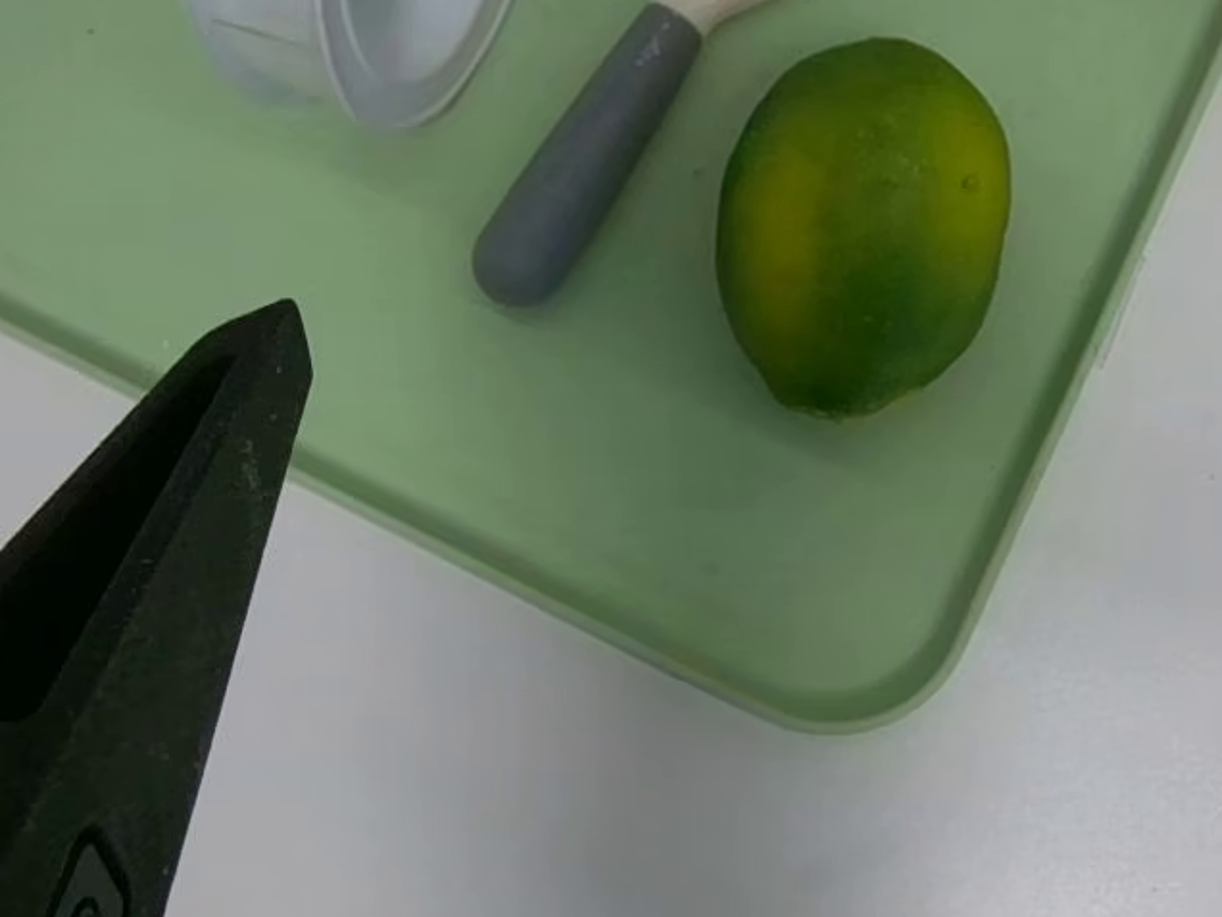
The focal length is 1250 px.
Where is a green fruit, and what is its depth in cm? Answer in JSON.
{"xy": [869, 164], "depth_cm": 25.4}
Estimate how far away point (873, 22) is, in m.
0.32
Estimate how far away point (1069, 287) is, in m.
0.31
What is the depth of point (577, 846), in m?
0.31
